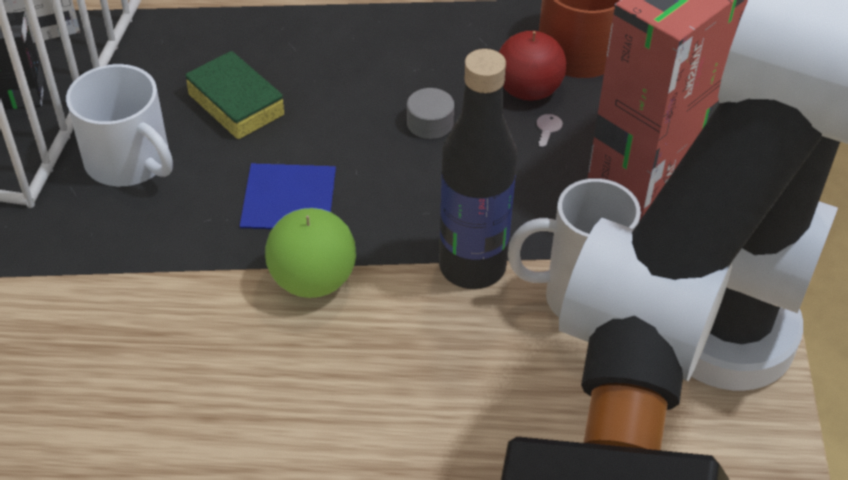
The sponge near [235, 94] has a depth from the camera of 121 centimetres.
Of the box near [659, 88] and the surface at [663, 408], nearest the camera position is the surface at [663, 408].
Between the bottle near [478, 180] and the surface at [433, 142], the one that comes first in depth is the bottle near [478, 180].
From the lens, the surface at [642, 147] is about 106 centimetres away.
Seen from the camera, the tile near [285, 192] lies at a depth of 115 centimetres.
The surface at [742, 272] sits 93 centimetres from the camera.
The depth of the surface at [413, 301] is 107 centimetres.
